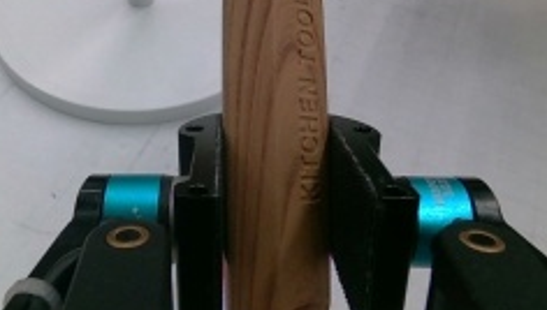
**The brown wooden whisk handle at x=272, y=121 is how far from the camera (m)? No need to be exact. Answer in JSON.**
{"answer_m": 0.09}

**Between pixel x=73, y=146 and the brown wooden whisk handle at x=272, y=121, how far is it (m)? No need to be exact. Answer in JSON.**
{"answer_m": 0.23}

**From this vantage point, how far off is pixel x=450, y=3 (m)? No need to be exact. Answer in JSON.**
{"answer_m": 0.41}

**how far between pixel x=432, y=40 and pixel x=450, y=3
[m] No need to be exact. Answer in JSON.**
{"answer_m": 0.05}

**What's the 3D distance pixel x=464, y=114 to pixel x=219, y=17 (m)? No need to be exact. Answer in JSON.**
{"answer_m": 0.18}

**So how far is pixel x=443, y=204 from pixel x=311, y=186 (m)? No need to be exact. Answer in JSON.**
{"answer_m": 0.02}

